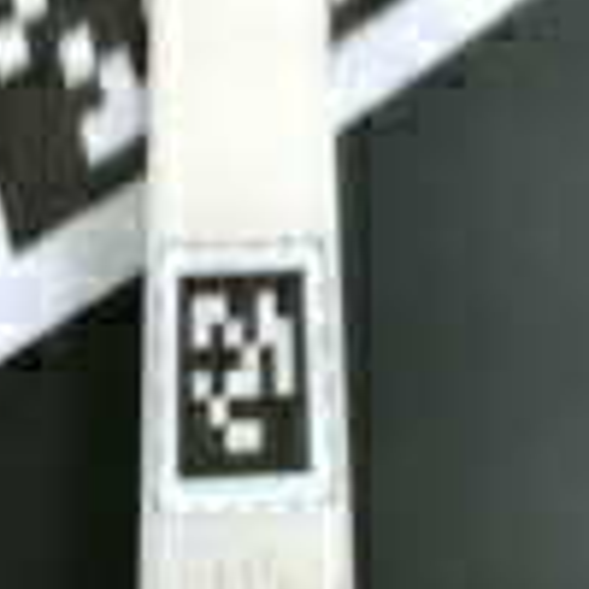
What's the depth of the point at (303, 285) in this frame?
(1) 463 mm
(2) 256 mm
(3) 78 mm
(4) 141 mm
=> 4
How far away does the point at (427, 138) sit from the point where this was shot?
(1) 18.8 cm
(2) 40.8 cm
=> 1
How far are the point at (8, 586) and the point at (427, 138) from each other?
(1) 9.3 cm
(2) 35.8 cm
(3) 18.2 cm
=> 1
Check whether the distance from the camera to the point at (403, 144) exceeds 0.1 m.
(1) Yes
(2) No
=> 1
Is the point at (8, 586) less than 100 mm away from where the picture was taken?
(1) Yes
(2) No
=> 2
